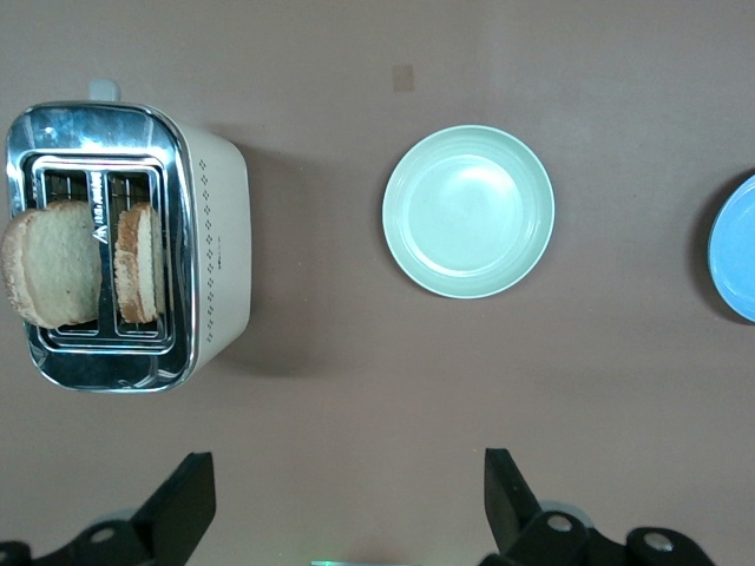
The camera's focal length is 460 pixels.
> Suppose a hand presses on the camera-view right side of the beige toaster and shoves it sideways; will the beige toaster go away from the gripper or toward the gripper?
Away from the gripper
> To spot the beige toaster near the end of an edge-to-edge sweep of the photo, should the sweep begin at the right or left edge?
Right
